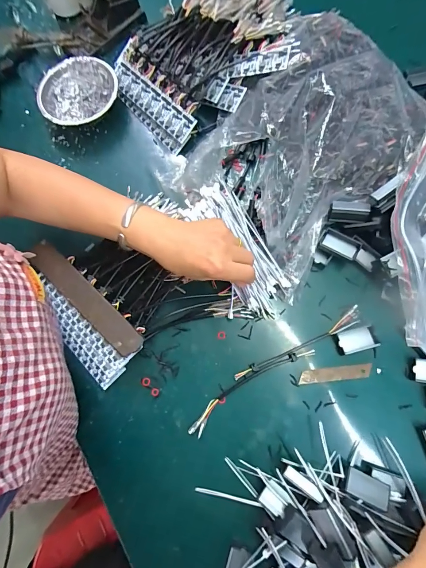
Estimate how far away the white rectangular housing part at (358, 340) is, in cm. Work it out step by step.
Edge pixels: (337, 345), (372, 335)
True size ~ 5.0 cm
Size in pixels = sqrt((372 - 337)**2 + (345 - 335)**2) = 36 px
Focal length ~ 310 px
Distance from the camera = focal length * true size / size in pixels = 310 * 5.0 / 36 = 43.1 cm
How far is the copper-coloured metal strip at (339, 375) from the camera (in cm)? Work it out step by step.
Edge pixels: (299, 378), (371, 370)
True size ~ 9.6 cm
Size in pixels = sqrt((371 - 299)**2 + (378 - 370)**2) = 72 px
Distance from the camera = focal length * true size / size in pixels = 310 * 9.6 / 72 = 41.3 cm
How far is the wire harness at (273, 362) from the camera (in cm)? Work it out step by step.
Edge pixels: (189, 427), (357, 305)
True size ~ 28.1 cm
Size in pixels = sqrt((357 - 189)**2 + (427 - 305)**2) = 208 px
Distance from the camera = focal length * true size / size in pixels = 310 * 28.1 / 208 = 41.9 cm
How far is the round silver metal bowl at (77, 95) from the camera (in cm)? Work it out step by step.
Edge pixels: (36, 91), (117, 91)
True size ~ 13.3 cm
Size in pixels = 117 - 36 = 81 px
Distance from the camera = focal length * true size / size in pixels = 310 * 13.3 / 81 = 50.9 cm
